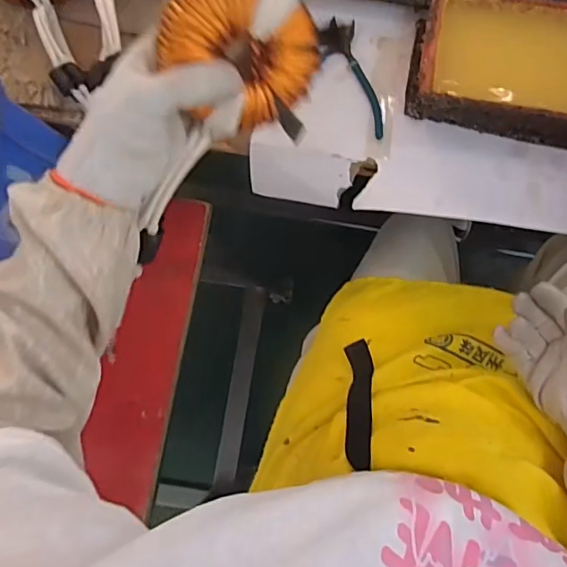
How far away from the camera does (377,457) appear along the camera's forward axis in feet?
1.476

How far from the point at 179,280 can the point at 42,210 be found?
305mm

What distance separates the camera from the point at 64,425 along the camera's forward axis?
40.2cm

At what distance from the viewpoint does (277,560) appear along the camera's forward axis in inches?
9.20

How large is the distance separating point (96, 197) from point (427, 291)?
36.3 cm

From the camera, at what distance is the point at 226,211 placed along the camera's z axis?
4.655 feet

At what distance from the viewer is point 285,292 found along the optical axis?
1275 mm

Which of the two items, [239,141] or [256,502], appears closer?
[256,502]

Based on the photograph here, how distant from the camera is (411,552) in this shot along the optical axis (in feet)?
0.866

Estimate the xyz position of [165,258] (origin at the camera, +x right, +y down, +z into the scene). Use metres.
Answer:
(-0.129, -0.035, 0.666)

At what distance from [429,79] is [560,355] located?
297 millimetres

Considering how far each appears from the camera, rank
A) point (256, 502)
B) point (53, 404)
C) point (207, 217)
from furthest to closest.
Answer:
point (207, 217) → point (53, 404) → point (256, 502)

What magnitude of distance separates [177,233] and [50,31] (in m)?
0.273

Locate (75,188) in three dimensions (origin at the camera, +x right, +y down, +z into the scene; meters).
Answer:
(-0.130, -0.066, 0.375)

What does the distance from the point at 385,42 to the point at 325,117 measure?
0.382 ft

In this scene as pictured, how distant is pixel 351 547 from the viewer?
0.817 feet

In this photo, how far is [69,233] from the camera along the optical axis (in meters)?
0.373

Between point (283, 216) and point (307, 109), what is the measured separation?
0.830 meters

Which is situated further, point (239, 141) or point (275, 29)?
point (239, 141)

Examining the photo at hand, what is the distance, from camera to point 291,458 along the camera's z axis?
515 mm

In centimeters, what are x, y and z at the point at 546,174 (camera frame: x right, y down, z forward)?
(28.5, -11.8, 52.1)

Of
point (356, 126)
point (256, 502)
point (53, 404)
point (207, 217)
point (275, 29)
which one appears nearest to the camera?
point (256, 502)
